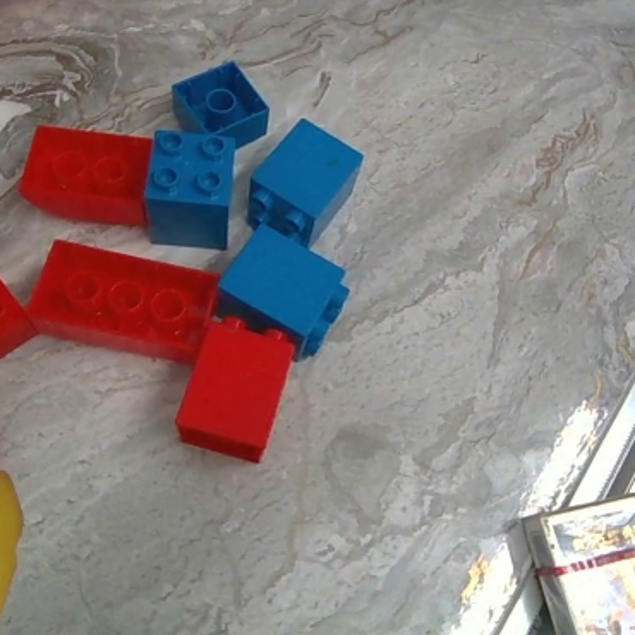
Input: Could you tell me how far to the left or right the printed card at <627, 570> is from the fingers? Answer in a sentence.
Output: The left/right gap between the gripper fingers and the printed card at <627, 570> measures 0.099 meters right.
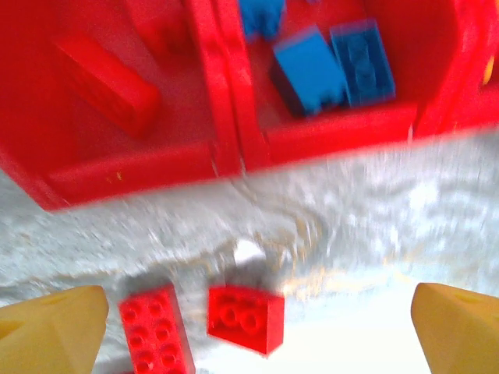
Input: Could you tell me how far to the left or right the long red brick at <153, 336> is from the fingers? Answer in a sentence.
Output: The left/right gap between the gripper fingers and the long red brick at <153, 336> measures 0.063 meters left.
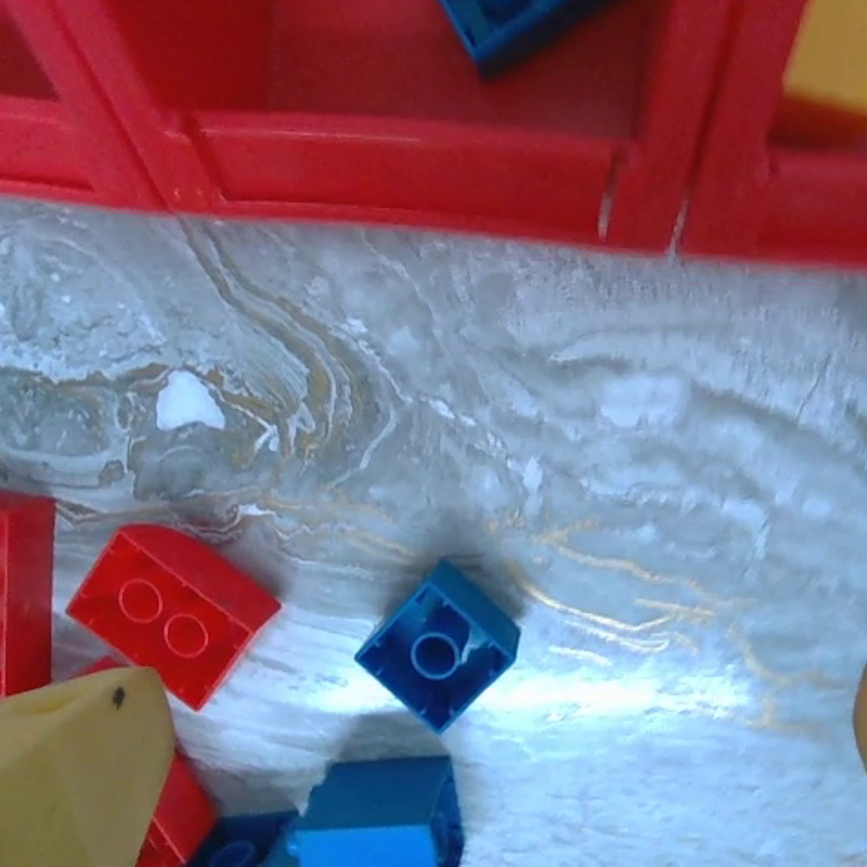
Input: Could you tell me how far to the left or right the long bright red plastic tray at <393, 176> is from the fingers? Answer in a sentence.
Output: The left/right gap between the gripper fingers and the long bright red plastic tray at <393, 176> measures 0.025 meters left.
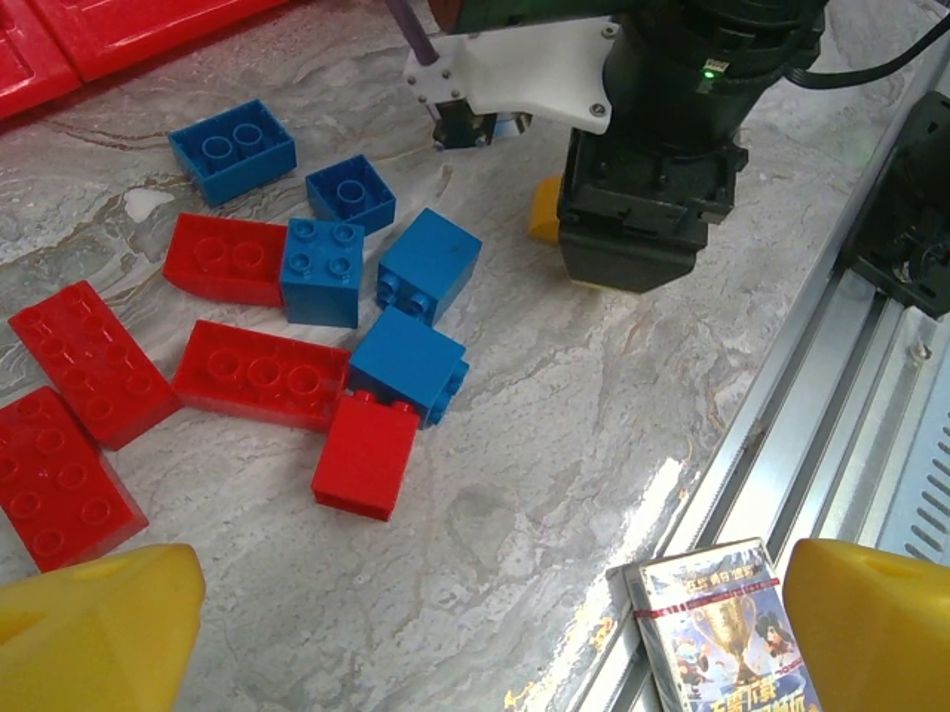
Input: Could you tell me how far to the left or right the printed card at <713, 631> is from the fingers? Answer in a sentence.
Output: The left/right gap between the gripper fingers and the printed card at <713, 631> measures 0.090 meters right.
